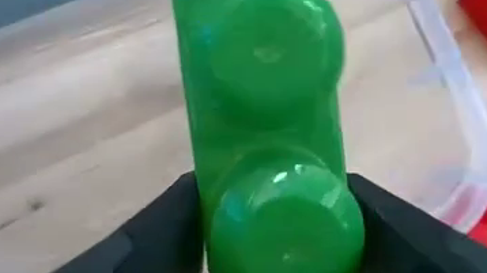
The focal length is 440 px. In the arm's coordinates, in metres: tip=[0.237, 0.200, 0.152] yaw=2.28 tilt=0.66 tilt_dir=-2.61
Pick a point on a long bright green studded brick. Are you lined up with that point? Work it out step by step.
Long bright green studded brick: at (260, 48)
Going straight down, the gripper lands at: (276, 195)
Offset right in the picture: about -0.010 m
Offset up in the picture: about 0.022 m
Picture right, in the arm's axes = (cos(yaw), sin(yaw)) = (cos(2.28), sin(2.28)) = (-0.651, 0.759)
Picture up, in the arm's axes = (-sin(yaw), cos(yaw)) = (-0.759, -0.651)
Move = offset right * picture right + offset up * picture up = -0.010 * (-0.651, 0.759) + 0.022 * (-0.759, -0.651) = (-0.010, -0.022) m
Target = tip + move = (0.237, 0.200) + (-0.010, -0.022) = (0.227, 0.178) m
Length of the move = sqrt((-0.010)^2 + (-0.022)^2) = 0.024 m
Lined up (within 0.02 m)? 0.024 >= 0.02, so no
